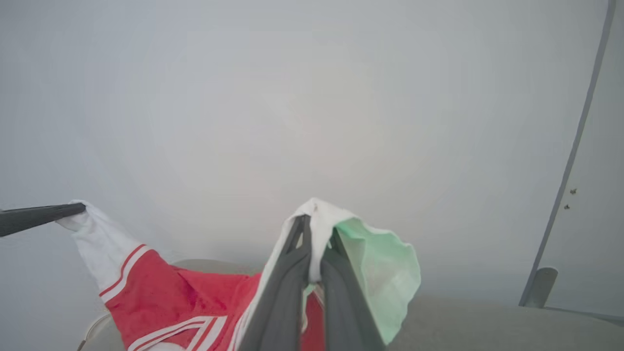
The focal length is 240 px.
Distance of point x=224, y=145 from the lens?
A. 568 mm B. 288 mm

A

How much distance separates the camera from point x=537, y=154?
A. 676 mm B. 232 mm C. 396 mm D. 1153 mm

C

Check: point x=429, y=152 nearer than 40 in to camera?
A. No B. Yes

B

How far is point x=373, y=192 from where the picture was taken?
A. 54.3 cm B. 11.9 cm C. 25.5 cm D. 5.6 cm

A

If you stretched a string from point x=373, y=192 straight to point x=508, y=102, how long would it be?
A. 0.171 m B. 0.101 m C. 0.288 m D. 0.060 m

C

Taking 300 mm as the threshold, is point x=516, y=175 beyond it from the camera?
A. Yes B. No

A

